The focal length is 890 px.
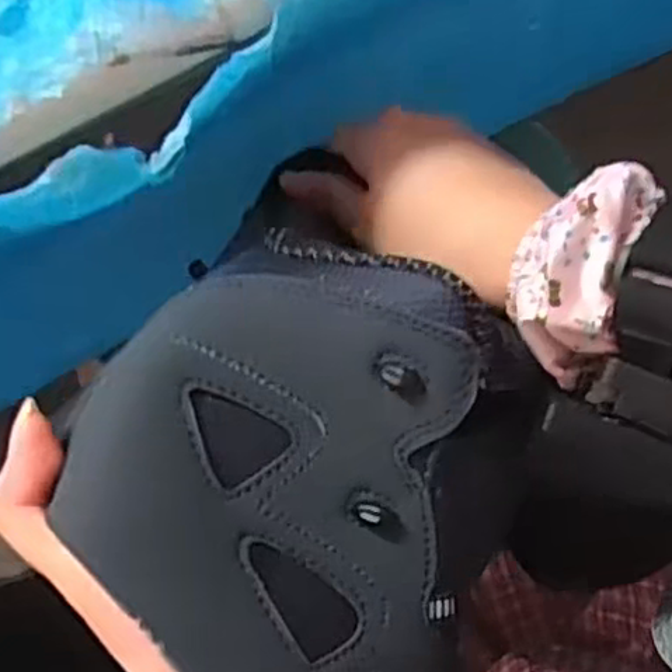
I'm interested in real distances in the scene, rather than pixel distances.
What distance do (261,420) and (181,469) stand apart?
27 millimetres

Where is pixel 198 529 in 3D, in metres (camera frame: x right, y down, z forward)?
(-0.036, 0.053, 0.246)

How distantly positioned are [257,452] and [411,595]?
0.064m

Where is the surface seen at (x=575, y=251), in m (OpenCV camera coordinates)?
(0.071, -0.024, 0.260)

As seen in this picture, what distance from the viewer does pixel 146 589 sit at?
231mm

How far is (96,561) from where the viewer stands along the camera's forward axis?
235 millimetres

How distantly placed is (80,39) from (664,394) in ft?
0.631

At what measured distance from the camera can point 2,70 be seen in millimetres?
286

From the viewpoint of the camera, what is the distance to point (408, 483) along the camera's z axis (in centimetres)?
26.4

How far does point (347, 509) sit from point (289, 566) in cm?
2.4

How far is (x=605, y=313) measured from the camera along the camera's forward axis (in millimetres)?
257

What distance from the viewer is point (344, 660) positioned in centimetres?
25.1

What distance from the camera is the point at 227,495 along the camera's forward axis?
255 millimetres

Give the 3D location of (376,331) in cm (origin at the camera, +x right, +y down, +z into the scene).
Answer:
(1.3, 0.0, 26.2)

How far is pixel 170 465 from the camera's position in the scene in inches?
9.92

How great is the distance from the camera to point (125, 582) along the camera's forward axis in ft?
0.755
